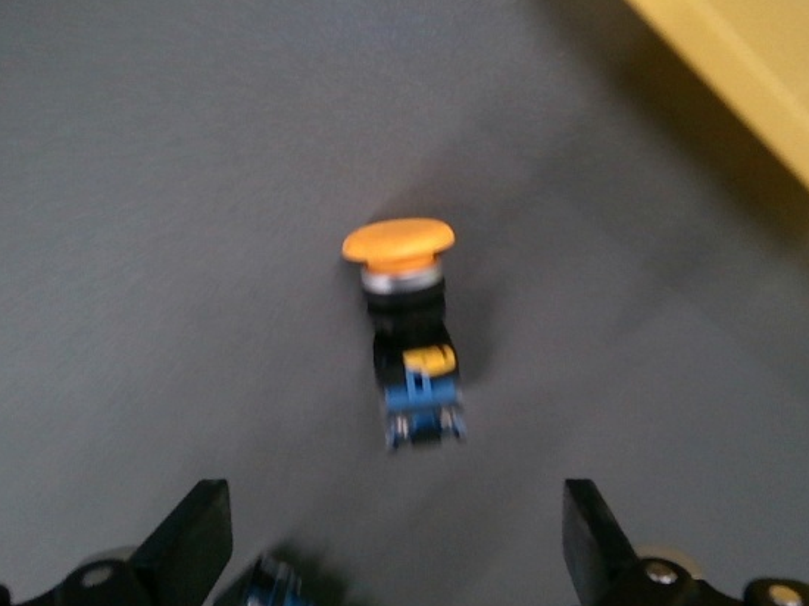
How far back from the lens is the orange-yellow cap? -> 0.191 m
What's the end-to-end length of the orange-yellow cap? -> 0.039 m
